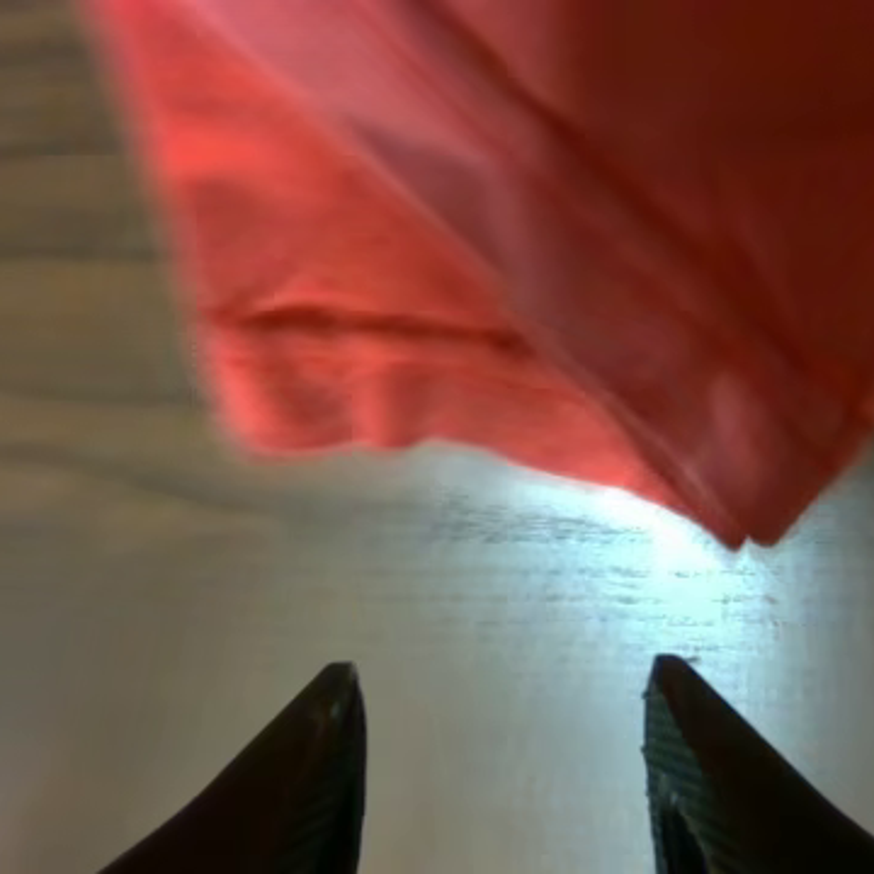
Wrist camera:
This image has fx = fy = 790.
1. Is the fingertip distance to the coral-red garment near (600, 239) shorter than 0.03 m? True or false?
False.
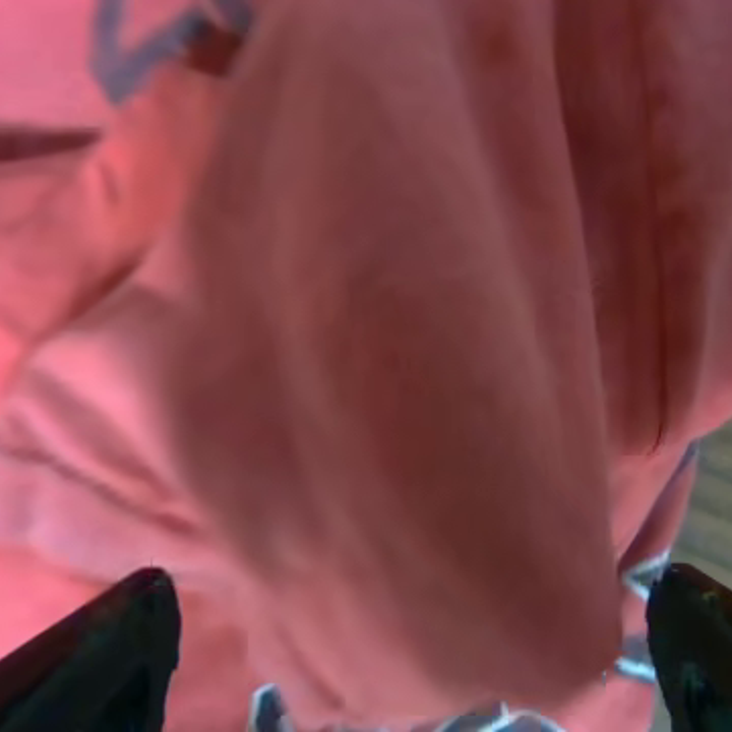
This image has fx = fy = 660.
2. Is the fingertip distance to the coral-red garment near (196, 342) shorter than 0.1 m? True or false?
True.
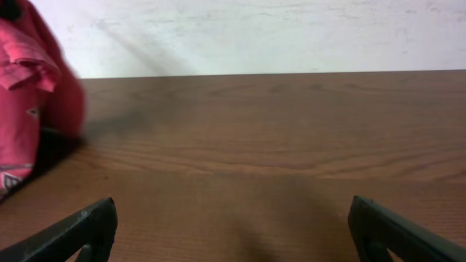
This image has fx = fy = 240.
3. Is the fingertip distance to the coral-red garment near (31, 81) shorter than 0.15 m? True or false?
False.
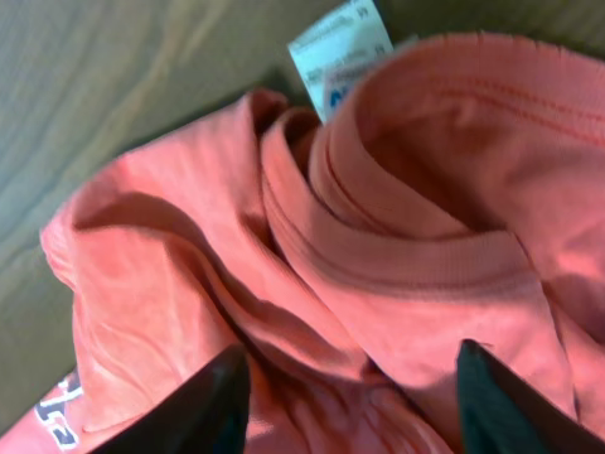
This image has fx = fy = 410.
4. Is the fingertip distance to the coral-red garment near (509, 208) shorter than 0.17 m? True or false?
True.
